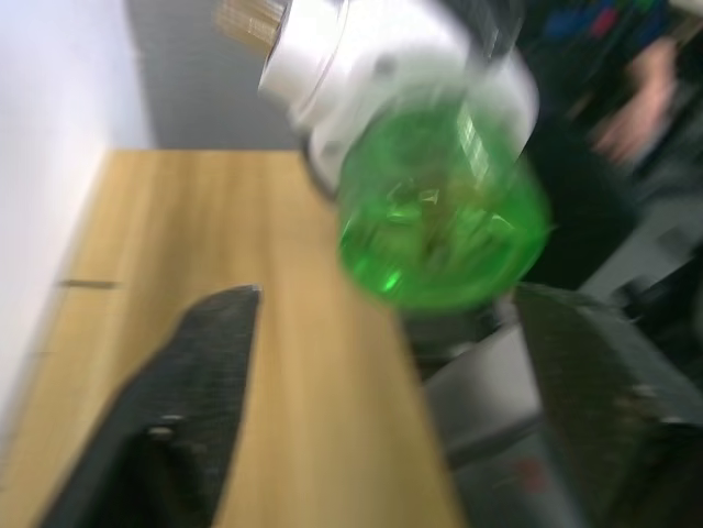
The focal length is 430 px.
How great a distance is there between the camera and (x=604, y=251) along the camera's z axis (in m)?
0.850

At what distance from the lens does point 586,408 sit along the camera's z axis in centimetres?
7.0

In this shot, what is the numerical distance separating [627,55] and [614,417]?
1.048m

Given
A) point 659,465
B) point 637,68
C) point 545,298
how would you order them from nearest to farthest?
1. point 659,465
2. point 545,298
3. point 637,68

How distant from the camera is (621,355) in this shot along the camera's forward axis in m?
0.064

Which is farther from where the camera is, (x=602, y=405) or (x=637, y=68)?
(x=637, y=68)

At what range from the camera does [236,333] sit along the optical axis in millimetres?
77

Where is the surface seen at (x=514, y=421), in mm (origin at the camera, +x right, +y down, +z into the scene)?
(154, 150, 406)

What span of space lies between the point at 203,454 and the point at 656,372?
0.067 metres

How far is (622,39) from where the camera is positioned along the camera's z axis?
0.869 meters

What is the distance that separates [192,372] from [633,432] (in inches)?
2.48

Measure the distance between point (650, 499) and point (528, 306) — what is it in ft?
0.131

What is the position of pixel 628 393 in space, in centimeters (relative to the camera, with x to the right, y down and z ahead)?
(4.0, 1.9, 6.1)

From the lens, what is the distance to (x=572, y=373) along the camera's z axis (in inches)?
2.93

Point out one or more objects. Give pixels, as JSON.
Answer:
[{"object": "bottle", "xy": [439, 221]}]

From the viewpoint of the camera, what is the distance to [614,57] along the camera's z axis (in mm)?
878

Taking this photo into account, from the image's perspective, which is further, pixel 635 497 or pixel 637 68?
pixel 637 68

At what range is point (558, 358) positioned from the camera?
8.0 centimetres
